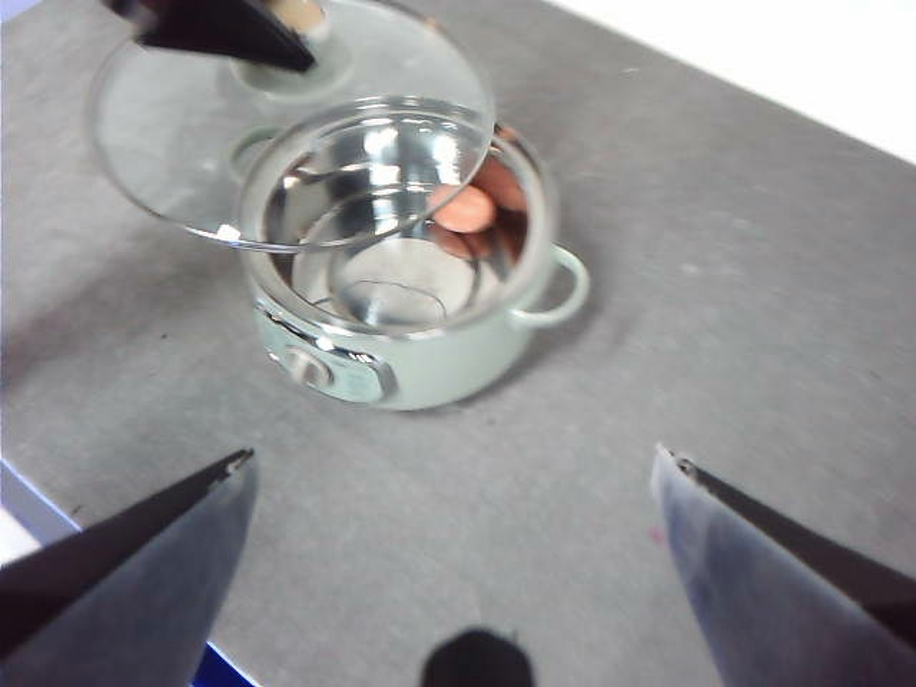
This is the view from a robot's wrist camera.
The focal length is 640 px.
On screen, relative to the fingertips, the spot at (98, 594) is lower.
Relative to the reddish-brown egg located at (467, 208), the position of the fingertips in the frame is lower.
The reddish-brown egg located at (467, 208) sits 44.5 centimeters from the gripper's fingertips.
